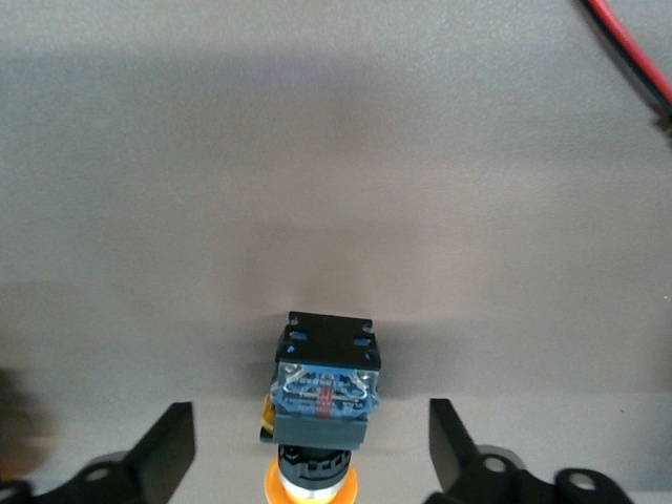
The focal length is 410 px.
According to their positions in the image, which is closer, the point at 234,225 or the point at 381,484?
the point at 234,225

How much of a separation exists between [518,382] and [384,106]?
0.415 feet

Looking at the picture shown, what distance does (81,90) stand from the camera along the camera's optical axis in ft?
0.386

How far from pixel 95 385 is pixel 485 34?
194mm

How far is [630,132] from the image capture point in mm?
124

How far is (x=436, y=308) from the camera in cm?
15.4

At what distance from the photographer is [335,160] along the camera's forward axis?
0.127 meters

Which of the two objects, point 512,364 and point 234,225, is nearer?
point 234,225

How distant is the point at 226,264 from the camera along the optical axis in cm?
14.5

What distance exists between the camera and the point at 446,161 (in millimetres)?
128

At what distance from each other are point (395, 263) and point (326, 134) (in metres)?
0.051

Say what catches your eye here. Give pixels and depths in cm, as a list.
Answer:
- yellow-capped button (320, 399): 13.7 cm

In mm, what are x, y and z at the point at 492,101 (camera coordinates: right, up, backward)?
(45, 46, -119)

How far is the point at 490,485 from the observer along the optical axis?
0.318 feet

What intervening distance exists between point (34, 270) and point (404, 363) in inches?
5.66

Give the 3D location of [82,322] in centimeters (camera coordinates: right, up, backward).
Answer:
(-9.9, -2.6, -15.6)

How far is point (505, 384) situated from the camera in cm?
17.2

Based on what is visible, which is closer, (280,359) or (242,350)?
(280,359)
